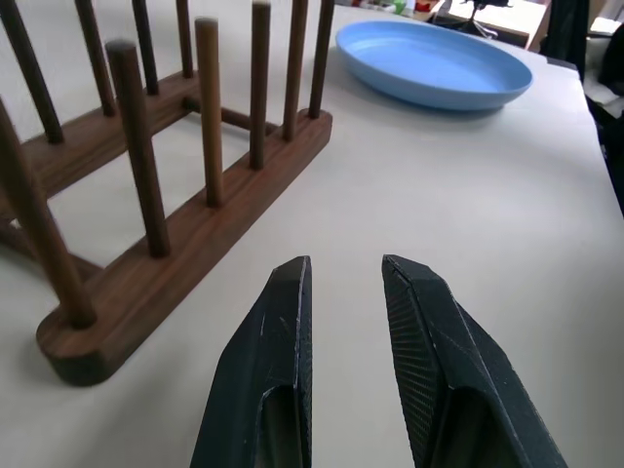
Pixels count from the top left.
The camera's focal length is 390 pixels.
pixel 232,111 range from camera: 27.0 cm
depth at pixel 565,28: 90.6 cm
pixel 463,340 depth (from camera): 6.5 cm
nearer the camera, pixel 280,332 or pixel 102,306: pixel 280,332
